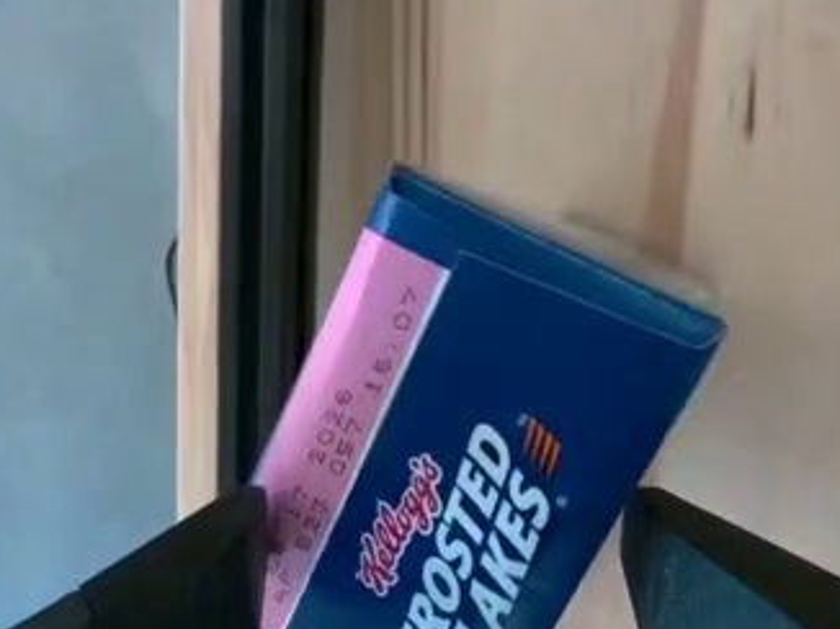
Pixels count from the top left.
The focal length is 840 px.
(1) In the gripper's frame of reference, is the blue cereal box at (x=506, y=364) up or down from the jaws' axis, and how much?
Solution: up by 2.3 centimeters
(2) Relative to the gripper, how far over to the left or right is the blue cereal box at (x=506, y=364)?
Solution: right by 0.5 centimeters
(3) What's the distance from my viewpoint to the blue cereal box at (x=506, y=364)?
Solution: approximately 9.9 centimeters
